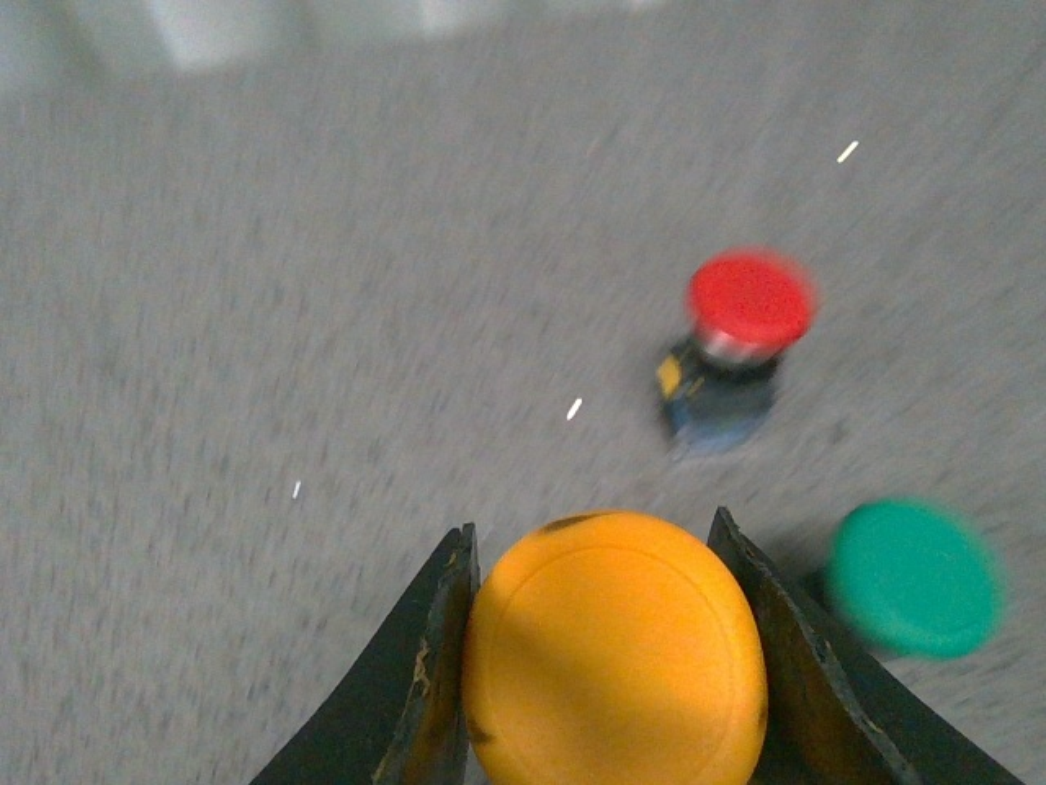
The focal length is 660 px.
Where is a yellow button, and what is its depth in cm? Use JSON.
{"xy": [615, 671], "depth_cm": 7.5}
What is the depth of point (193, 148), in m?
0.386
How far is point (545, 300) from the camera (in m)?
0.307
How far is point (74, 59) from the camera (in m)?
0.433
